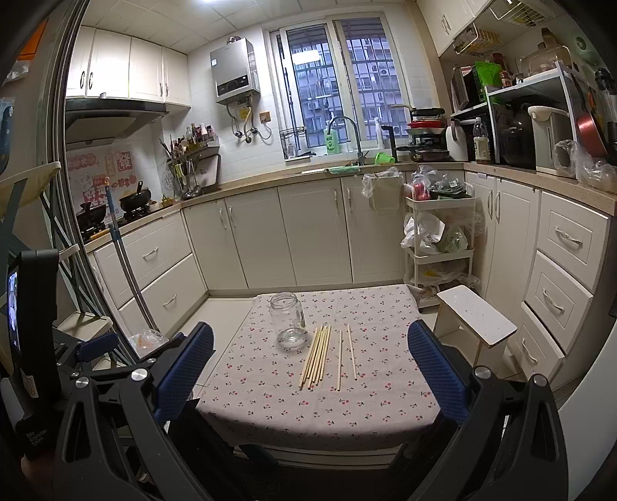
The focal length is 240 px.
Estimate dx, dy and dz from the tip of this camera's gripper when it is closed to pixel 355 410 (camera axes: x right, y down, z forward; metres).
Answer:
(0.083, 0.247, 0.244)

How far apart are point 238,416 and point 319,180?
1203mm

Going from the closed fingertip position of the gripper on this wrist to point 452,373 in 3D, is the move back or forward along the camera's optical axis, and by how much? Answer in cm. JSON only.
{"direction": "back", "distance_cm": 5.6}

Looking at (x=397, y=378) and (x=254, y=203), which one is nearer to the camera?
(x=397, y=378)

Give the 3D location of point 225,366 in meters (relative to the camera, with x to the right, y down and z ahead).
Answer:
(-0.214, 0.272, 0.527)

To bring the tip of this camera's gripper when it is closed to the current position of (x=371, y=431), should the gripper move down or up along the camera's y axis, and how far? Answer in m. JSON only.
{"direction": "down", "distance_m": 0.265}

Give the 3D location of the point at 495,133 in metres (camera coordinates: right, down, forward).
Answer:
(0.991, -0.673, 0.846)

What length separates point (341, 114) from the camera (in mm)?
1683

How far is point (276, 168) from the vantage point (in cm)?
183.7

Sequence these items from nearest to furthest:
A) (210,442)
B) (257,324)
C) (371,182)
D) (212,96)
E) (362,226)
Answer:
(210,442) < (257,324) < (371,182) < (362,226) < (212,96)

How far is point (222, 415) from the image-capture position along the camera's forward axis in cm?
38.9

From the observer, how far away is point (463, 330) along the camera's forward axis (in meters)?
0.99

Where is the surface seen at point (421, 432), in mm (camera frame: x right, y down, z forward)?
(196, 308, 303)

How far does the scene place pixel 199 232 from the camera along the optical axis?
1568 mm

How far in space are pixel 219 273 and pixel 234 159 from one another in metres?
0.98

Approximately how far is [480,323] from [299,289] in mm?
1168

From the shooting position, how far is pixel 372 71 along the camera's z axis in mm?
1486

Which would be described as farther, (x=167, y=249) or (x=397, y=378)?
(x=167, y=249)

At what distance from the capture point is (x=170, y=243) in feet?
4.59

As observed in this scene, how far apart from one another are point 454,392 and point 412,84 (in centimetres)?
204.7

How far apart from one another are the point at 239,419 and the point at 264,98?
2056mm

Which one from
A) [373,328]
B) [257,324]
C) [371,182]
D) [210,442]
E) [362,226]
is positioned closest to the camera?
[210,442]

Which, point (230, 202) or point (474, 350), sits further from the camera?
point (230, 202)

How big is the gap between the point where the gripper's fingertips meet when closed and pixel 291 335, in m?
0.49

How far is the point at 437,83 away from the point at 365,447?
2114 mm

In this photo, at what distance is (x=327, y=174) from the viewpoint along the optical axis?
4.165 feet

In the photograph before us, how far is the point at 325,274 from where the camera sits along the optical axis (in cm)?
154.3
